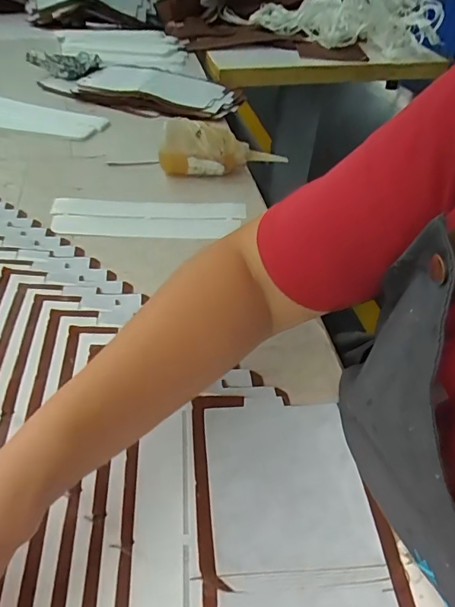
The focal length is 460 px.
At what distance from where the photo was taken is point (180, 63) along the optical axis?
0.818 metres

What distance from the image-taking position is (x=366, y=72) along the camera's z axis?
916 millimetres

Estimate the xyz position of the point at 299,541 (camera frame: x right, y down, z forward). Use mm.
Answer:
(46, 151, 289)

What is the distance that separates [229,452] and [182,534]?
64 millimetres

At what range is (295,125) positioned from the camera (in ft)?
3.832

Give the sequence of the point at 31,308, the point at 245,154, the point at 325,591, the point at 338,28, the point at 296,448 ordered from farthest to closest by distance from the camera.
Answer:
the point at 338,28, the point at 245,154, the point at 31,308, the point at 296,448, the point at 325,591

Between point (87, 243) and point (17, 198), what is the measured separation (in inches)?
4.78

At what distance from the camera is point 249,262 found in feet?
1.048

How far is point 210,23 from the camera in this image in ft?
2.810

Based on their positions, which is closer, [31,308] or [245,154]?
[31,308]

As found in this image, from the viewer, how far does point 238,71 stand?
2.693 feet

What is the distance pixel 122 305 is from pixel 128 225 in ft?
0.441

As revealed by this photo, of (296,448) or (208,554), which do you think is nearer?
(208,554)

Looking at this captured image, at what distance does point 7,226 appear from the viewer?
0.509 m

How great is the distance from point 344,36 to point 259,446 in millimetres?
890

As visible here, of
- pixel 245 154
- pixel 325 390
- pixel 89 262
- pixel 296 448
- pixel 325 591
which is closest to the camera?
pixel 325 591

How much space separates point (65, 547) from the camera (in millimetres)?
282

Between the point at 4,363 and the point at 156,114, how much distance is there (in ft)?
1.702

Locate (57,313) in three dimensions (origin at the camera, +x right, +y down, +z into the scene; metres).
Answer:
(-0.154, 0.009, 0.412)

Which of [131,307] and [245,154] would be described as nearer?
[131,307]

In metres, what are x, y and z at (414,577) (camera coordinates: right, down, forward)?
(0.114, 0.168, 0.278)

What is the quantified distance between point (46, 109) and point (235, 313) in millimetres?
584

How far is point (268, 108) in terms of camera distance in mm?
1077
